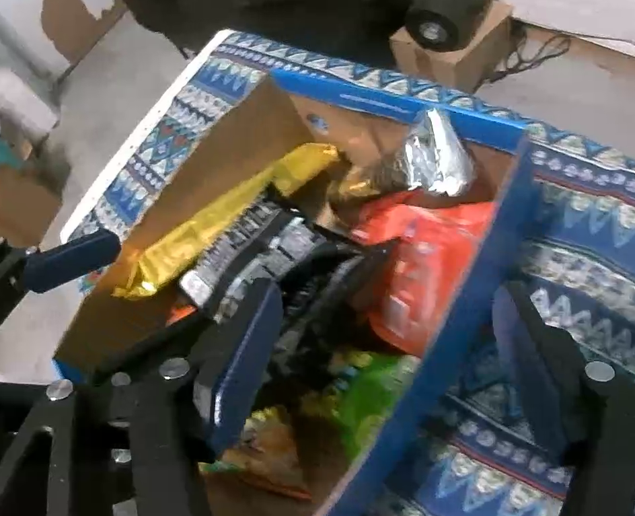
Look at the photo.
Depth reading at the silver packet, in centimeters? Number only. 23.6
How far would I have to move to get from the spot at pixel 359,497 to the spot at pixel 531,291 in a straight line, in centimeters? Number only. 17.5
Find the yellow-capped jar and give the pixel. Not in this picture
The spot at pixel 458,124 — depth, in centimeters? Number only. 22.7
